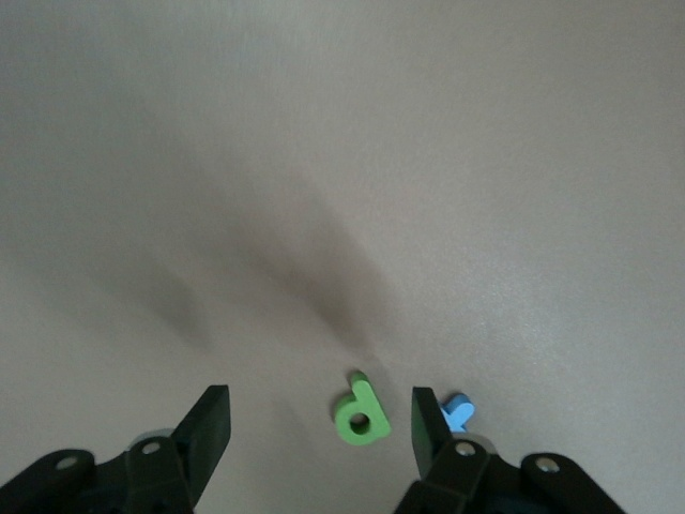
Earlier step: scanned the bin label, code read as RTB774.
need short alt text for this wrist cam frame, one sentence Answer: A robot gripper's black fingers over a plain pale surface with a green letter-shaped piece and a partly hidden blue piece.
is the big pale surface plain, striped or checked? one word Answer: Plain
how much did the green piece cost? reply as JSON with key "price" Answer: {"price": "can't tell from the photo"}
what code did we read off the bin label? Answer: RTB774
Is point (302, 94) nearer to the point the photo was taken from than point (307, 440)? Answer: yes
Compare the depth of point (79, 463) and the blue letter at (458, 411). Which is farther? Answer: the blue letter at (458, 411)
